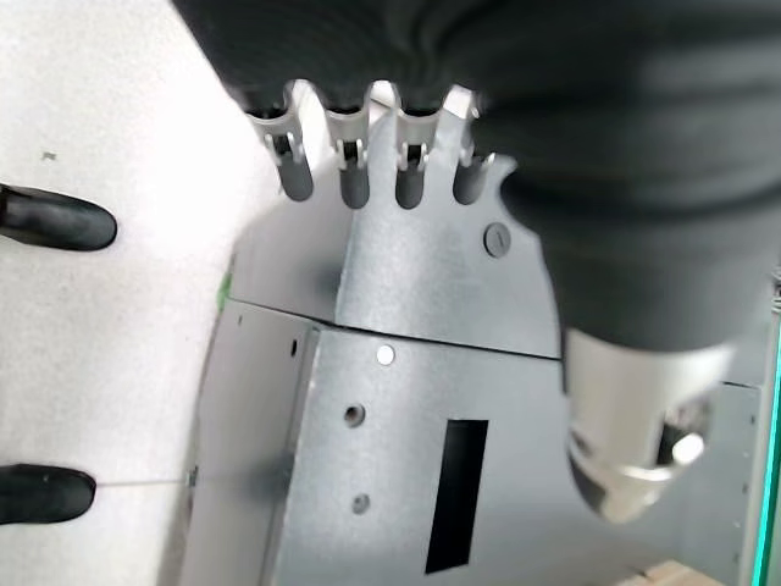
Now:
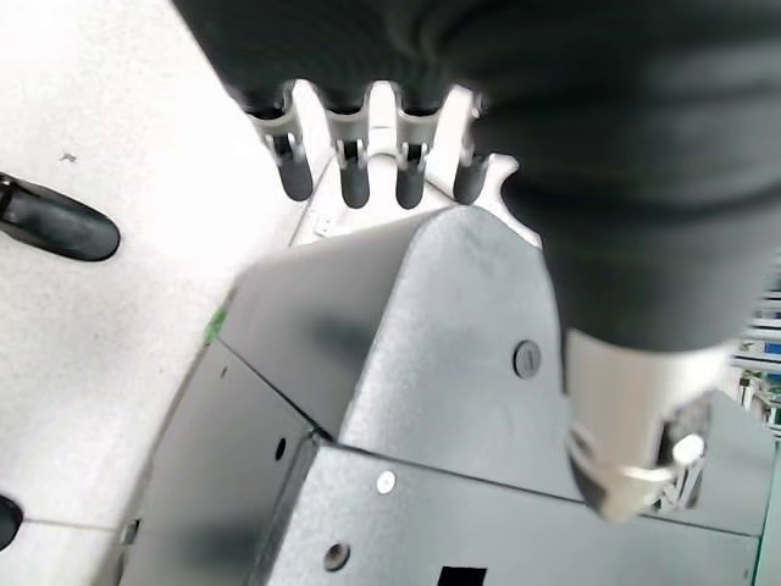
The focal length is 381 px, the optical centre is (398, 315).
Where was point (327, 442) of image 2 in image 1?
[327, 327]
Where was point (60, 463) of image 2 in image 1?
[118, 433]
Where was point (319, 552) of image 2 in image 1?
[338, 413]
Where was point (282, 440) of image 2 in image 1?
[294, 341]
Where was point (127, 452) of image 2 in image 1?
[174, 415]
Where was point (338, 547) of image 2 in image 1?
[354, 409]
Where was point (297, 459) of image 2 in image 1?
[306, 348]
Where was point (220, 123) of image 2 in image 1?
[180, 91]
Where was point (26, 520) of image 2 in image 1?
[99, 485]
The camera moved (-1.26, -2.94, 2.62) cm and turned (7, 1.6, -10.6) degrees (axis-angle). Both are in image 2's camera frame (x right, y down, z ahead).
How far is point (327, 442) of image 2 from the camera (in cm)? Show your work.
In image 1: (327, 327)
Lens distortion: small
Corrected for the turn = (327, 327) rotated by (-7, -1.6, 10.6) degrees = (310, 359)
Parallax in y = 359 - 442 = -83 px
Pixels from centre = 359 - 315 = 44 px
Depth = (focal length * move down - pixels from centre * move ahead) / parallax = (381 * (-2.94) - 44 * 2.62) / (-83) = (-1120.14 - 115.28) / (-83) = -1235.42 / (-83) = 14.9 cm
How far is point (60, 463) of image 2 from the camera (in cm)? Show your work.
In image 1: (118, 433)
Lens distortion: small
Corrected for the turn = (118, 433) rotated by (-7, -1.6, 10.6) degrees = (67, 430)
Parallax in y = 430 - 463 = -33 px
Pixels from centre = 430 - 315 = 115 px
Depth = (focal length * move down - pixels from centre * move ahead) / parallax = (381 * (-2.94) - 115 * 2.62) / (-33) = (-1120.14 - 301.3) / (-33) = -1421.44 / (-33) = 43.1 cm
